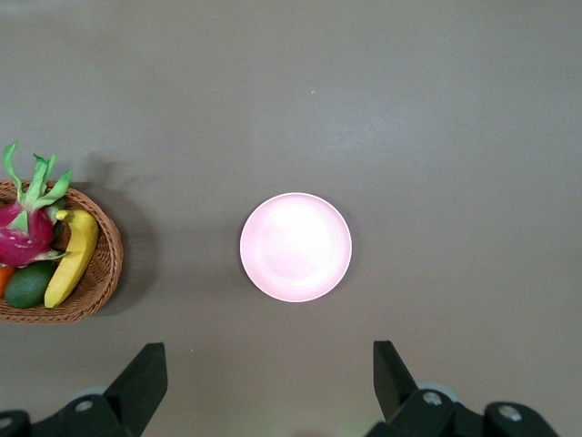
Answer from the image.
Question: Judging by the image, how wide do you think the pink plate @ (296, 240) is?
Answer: About 19.5 cm across.

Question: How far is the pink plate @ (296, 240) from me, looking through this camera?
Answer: Roughly 63.0 cm.

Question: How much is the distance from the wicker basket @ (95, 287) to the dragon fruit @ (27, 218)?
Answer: I'd say 16.8 cm.

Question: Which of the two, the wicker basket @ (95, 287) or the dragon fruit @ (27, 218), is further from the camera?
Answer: The wicker basket, by depth.

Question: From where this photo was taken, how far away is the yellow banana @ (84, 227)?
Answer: 57.7 cm or so.

